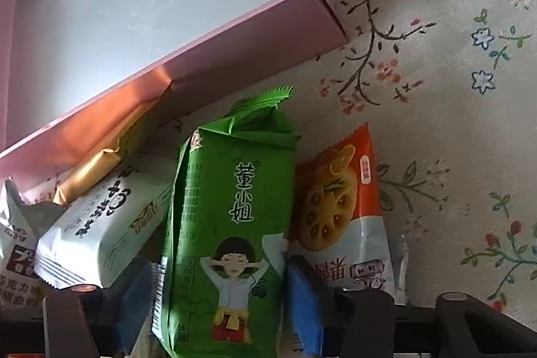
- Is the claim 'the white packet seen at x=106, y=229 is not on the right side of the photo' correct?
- yes
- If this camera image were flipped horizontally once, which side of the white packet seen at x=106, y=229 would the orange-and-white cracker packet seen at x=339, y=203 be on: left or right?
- left
